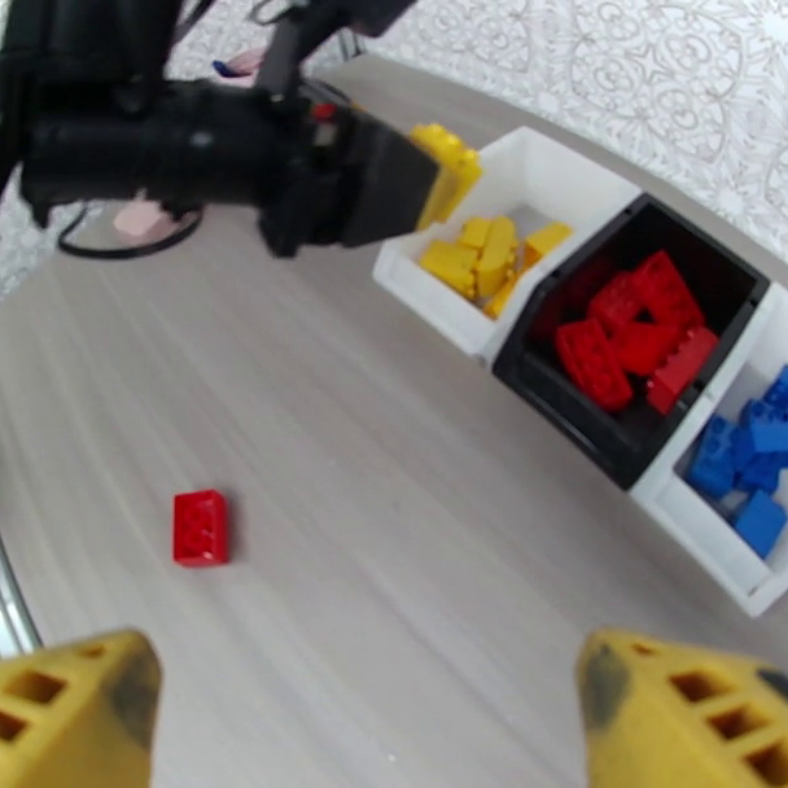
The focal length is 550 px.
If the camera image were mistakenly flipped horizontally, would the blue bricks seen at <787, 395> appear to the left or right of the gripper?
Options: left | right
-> left
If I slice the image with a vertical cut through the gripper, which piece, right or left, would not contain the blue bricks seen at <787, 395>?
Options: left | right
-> left
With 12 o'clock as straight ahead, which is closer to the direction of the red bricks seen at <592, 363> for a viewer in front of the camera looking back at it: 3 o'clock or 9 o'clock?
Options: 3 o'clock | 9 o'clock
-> 9 o'clock
